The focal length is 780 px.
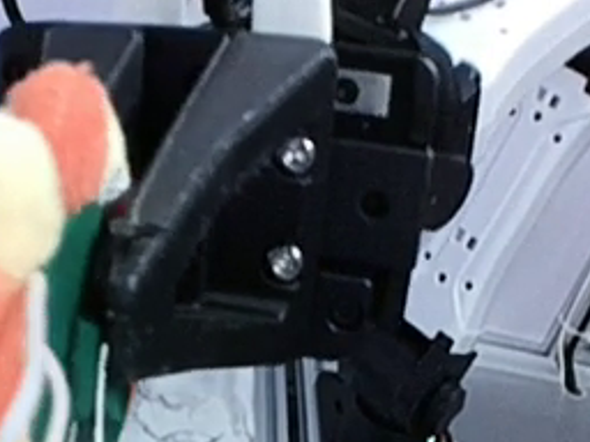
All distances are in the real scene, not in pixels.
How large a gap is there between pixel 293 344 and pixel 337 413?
0.471 m

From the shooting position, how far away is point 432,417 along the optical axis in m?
0.512

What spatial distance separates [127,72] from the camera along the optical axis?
0.475 feet

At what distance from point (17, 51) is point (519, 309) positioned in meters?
0.708

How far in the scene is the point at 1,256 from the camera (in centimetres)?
6.9

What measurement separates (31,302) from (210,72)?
0.069 meters

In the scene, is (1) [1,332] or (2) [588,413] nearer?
(1) [1,332]

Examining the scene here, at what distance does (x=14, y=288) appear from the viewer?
0.225 ft

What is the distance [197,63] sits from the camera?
0.154m

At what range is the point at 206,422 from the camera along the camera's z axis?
0.573 meters

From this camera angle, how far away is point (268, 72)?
13.3 cm

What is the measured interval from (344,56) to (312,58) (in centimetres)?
3.2

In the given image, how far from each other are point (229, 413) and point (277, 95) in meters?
0.493

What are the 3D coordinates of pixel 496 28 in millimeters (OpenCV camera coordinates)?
(91, -87, 340)

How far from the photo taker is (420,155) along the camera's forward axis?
163 mm

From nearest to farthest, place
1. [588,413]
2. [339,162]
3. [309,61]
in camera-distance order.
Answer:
[309,61] → [339,162] → [588,413]

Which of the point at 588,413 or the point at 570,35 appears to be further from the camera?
the point at 588,413

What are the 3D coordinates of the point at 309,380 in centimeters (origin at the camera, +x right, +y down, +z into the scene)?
(1.4, 13.5, 65.7)

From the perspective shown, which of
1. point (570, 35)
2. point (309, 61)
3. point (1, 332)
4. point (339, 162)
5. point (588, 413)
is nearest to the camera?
point (1, 332)

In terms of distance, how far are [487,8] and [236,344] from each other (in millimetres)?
267

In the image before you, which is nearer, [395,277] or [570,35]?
[395,277]

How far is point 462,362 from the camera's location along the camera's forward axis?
20.32 inches

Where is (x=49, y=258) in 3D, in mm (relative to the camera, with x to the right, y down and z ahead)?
(-25, 4, 78)
